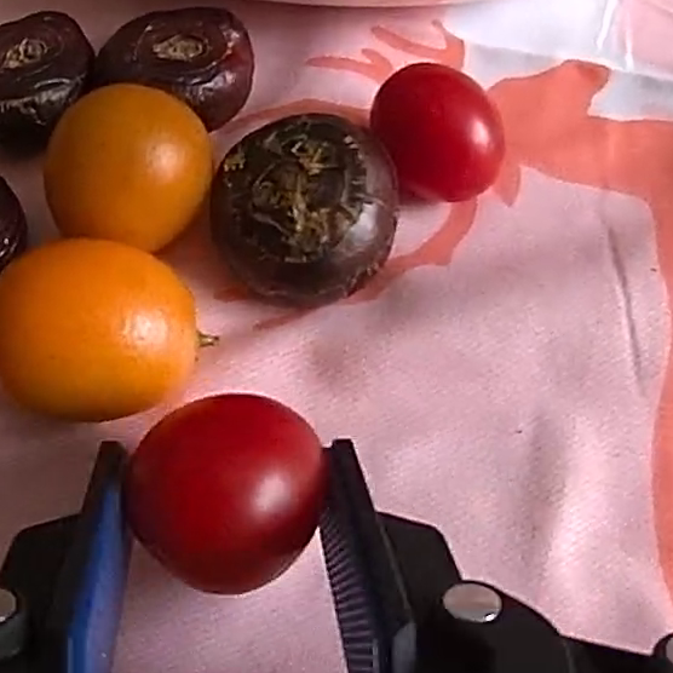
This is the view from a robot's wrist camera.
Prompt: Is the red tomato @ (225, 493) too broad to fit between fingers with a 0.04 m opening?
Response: no

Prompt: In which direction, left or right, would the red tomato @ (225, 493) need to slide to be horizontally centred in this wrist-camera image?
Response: right

